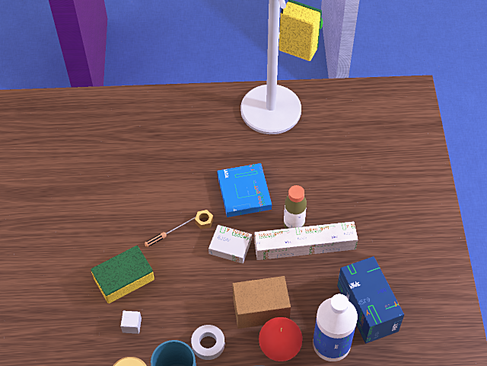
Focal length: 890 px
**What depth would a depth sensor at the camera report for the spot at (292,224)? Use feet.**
5.7

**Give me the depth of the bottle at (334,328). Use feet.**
5.0

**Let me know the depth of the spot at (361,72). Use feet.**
10.3

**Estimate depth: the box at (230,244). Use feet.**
5.7

